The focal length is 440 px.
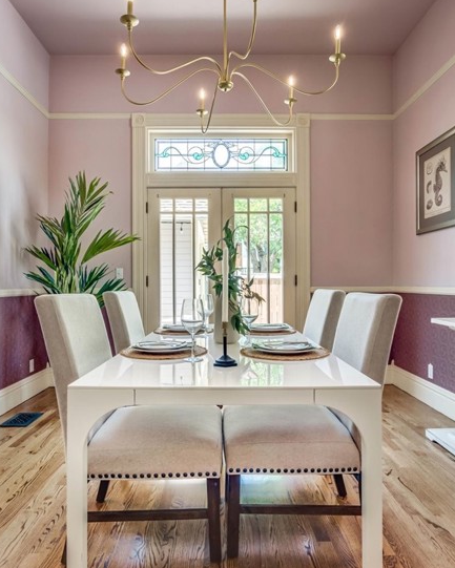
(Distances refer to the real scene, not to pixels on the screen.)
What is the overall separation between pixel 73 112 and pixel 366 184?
112 inches

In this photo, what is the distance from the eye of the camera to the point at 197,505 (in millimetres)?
1843

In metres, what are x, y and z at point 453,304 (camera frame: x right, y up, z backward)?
(1.58, -0.15, -3.08)

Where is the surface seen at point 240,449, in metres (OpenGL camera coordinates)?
(0.04, -0.51, -1.34)

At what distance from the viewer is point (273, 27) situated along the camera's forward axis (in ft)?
12.0

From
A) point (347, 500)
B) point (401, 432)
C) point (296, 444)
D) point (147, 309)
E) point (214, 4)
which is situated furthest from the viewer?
point (147, 309)

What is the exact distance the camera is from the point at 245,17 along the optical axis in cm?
353

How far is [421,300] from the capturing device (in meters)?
3.58

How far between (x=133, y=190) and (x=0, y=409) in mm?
2166

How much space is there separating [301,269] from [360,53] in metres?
2.08

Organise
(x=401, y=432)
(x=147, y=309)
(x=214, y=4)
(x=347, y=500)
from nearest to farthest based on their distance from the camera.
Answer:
1. (x=347, y=500)
2. (x=401, y=432)
3. (x=214, y=4)
4. (x=147, y=309)

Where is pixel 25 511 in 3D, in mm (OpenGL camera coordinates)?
(-826, -934, -1770)

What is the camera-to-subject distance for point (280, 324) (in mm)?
2557

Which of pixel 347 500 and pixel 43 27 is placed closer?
pixel 347 500

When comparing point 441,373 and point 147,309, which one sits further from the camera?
point 147,309

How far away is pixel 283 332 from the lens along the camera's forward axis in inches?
91.1

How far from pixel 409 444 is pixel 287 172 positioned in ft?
8.50

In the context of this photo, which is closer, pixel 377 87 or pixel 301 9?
pixel 301 9

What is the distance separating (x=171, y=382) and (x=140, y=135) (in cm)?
341

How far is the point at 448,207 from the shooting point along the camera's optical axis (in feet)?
10.4

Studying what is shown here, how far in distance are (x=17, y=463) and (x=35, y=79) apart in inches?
125

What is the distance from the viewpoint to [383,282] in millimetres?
4161

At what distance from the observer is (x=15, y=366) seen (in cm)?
333
